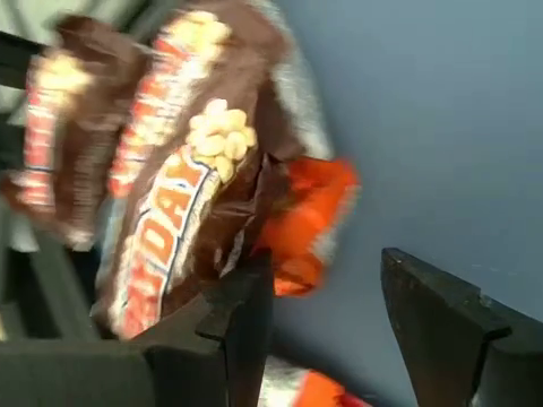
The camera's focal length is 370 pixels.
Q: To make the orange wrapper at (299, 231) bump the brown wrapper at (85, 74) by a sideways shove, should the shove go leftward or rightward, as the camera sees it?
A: Leftward
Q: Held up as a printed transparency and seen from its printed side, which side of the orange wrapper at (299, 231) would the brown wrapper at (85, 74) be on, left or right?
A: Left
